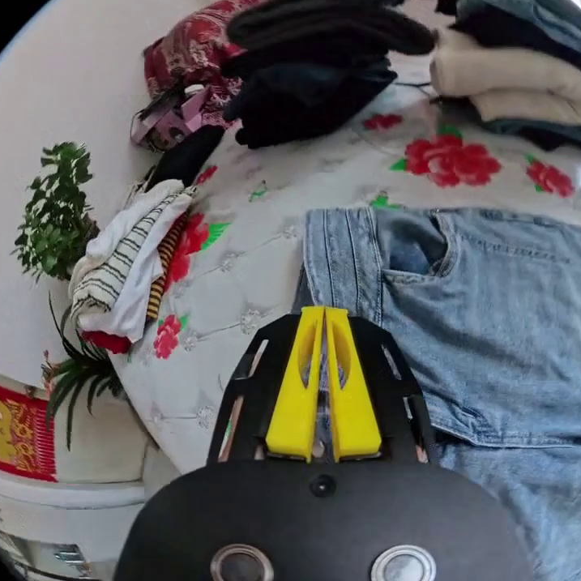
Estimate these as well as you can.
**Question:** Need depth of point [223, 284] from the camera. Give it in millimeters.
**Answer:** Approximately 398 mm.

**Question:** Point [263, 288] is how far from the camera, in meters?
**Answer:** Approximately 0.349 m.

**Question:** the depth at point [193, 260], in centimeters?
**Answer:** Approximately 48.1 cm.

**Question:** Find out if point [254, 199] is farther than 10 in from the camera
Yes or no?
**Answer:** Yes.

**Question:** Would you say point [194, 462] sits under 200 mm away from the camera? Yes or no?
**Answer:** No.

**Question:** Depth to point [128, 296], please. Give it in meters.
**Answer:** Approximately 0.393 m.

